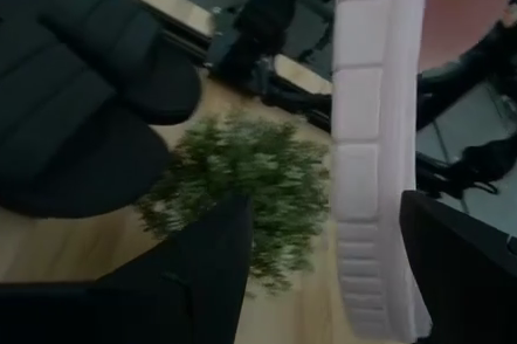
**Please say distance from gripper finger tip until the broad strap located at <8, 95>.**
Measured from the fingertips, the broad strap located at <8, 95> is 0.226 m away.

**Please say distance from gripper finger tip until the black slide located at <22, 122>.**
Measured from the fingertips, the black slide located at <22, 122> is 0.216 m away.

